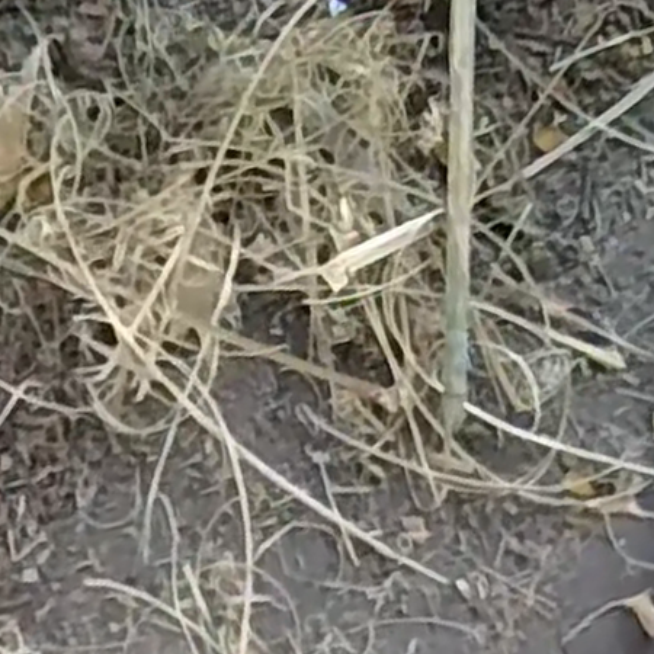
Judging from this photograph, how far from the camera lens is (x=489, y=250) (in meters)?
0.78

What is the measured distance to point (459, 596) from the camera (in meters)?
0.73

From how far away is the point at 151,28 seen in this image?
816mm

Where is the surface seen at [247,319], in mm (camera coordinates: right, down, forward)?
(-55, -6, 773)

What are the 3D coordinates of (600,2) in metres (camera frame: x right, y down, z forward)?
(0.221, -0.262, 0.860)

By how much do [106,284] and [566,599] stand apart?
36.7 cm

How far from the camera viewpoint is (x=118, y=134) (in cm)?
77.6

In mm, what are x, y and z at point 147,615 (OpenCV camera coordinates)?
(-117, 188, 742)

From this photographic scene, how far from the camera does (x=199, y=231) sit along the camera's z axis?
752 millimetres

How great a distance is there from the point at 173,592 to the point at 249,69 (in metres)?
0.35

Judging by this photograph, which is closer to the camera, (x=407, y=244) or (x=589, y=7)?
(x=407, y=244)

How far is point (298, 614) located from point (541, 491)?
7.11 inches

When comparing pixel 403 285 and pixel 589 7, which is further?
pixel 589 7

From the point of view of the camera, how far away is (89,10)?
81.2 centimetres

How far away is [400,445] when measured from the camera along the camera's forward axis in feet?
2.48

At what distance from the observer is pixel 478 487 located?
739mm

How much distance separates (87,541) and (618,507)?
0.36 m

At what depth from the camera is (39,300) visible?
757 millimetres

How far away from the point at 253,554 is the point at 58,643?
0.451 feet

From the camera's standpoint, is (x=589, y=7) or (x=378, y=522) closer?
(x=378, y=522)

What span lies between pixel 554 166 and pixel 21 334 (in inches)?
16.02
